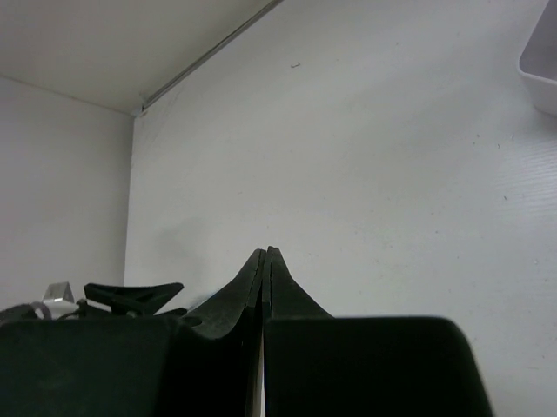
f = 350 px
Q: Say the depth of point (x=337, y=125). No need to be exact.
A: about 40 centimeters
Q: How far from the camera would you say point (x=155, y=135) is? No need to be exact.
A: about 73 centimeters
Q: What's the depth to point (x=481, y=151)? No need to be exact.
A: about 29 centimeters
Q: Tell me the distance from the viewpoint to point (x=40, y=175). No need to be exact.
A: about 71 centimeters
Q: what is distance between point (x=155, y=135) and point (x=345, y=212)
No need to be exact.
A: about 52 centimeters
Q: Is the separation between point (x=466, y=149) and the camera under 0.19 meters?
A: no
